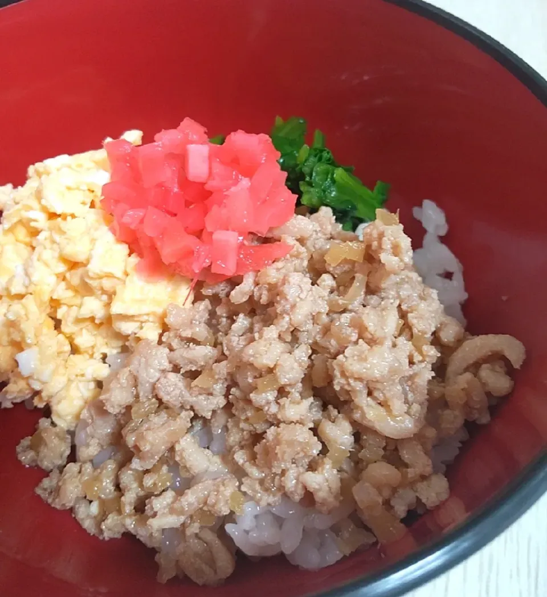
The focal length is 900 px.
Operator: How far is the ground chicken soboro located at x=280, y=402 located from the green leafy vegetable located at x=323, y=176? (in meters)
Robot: Looks like 0.052 m.
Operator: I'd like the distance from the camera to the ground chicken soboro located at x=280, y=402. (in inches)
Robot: I'd estimate 5.8 in.
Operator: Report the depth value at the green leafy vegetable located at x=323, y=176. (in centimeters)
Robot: The depth is 17.9 cm.
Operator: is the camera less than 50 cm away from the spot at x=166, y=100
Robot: Yes
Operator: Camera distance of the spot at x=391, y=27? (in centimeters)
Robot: 17.3 cm from the camera.
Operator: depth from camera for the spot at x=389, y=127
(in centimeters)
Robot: Somewhere near 18.6 cm.
